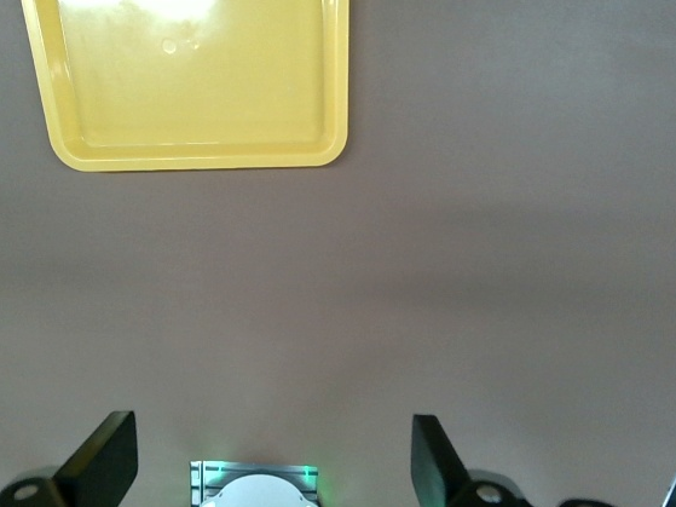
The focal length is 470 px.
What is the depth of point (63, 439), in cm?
69.2
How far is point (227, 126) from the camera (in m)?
0.544
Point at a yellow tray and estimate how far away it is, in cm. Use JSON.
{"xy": [192, 58], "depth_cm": 51.8}
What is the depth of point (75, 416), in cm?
67.8
